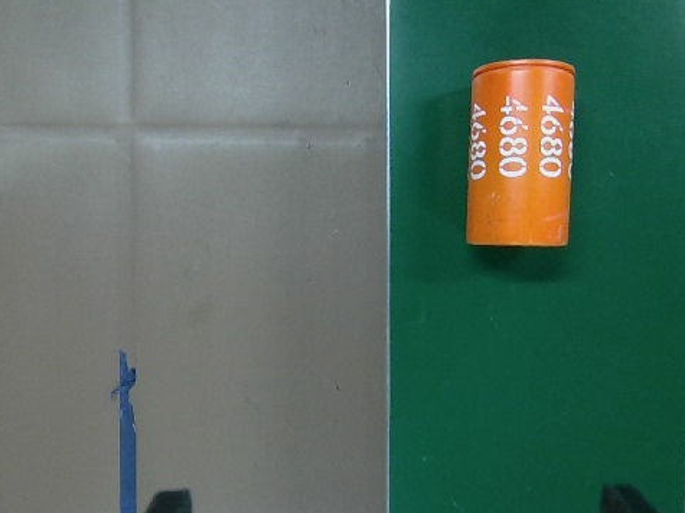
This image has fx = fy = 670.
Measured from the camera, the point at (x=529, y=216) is 11.6 inches away.
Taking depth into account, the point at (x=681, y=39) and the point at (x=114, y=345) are 13.9 inches apart.
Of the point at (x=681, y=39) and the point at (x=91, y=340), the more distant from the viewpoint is the point at (x=91, y=340).
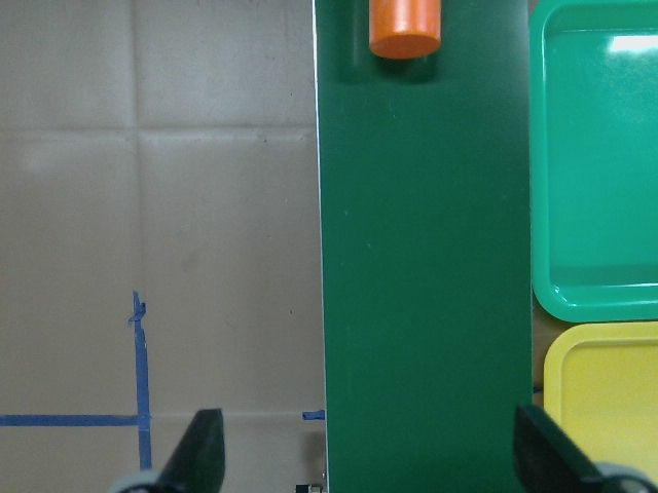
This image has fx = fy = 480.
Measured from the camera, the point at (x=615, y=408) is 16.2 inches away.
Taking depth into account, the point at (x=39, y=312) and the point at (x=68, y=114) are 6.7 inches apart.
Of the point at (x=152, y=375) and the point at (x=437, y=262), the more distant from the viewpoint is the point at (x=152, y=375).
